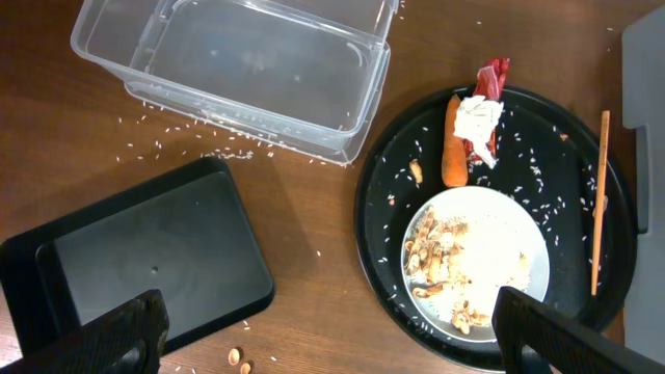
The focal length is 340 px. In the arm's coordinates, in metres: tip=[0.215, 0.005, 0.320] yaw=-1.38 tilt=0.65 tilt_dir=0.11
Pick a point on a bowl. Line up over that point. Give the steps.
Bowl: pixel (474, 204)
Spot straight below the gripper: (316, 264)
Offset right in the picture ≈ 0.200 m
Offset up in the picture ≈ 0.076 m
Picture right, in the arm's axes = (cos(yaw), sin(yaw)) = (cos(-1.38), sin(-1.38)) = (0.190, -0.982)
Picture up, in the arm's axes = (-sin(yaw), cos(yaw)) = (0.982, 0.190)
Move = offset right * picture right + offset up * picture up = 0.200 * (0.190, -0.982) + 0.076 * (0.982, 0.190) = (0.113, -0.182) m
Target = tip + move = (0.215, 0.005) + (0.113, -0.182) = (0.328, -0.177) m
Length of the move = sqrt(0.113^2 + (-0.182)^2) = 0.214 m
Lined up to begin with (within 0.02 m)? 0.214 >= 0.02, so no
